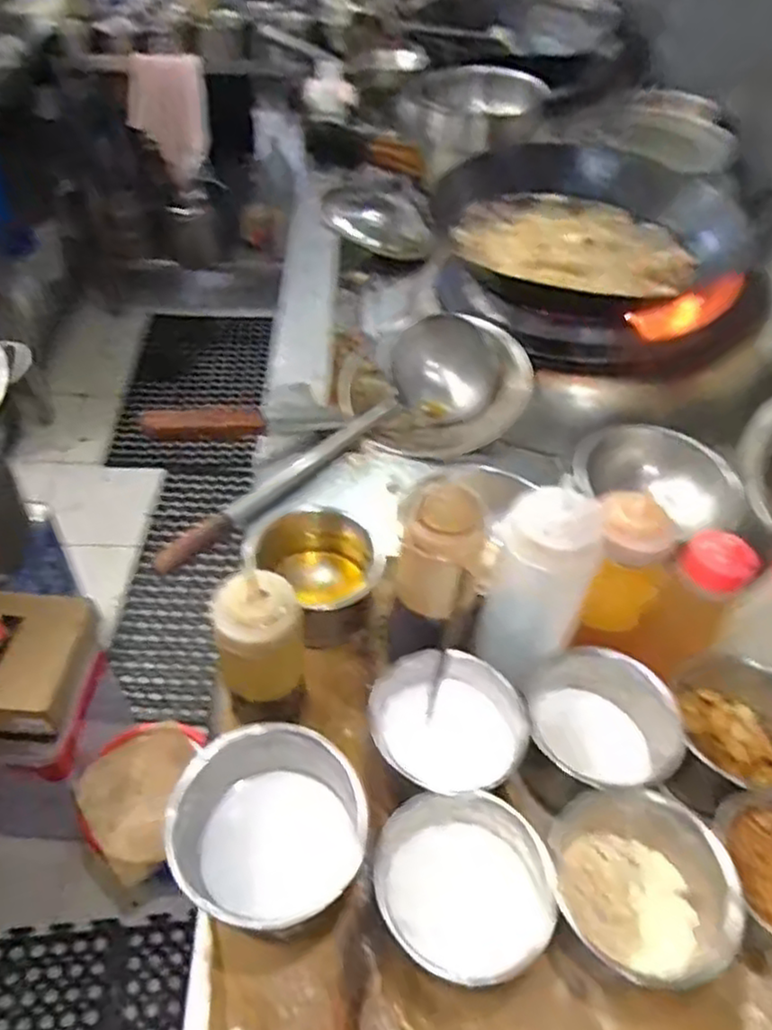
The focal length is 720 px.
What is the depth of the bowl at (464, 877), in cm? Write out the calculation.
Edges: (467, 792), (468, 988)
True span: about 14.4 cm
Span in the image = sqrt((468 - 467)^2 + (988 - 792)^2) = 196 px
Depth = focal length * true span / span in the image = 720 * 14.4 / 196 = 52.9 cm
